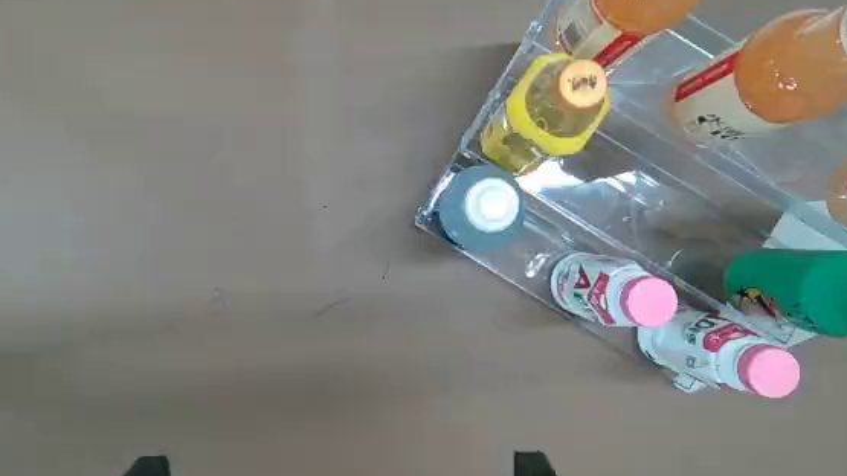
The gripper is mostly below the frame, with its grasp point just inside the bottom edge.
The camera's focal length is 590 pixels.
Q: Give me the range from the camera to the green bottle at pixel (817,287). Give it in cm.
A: About 43.2 cm
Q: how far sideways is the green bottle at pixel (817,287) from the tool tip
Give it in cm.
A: Right 32.9 cm
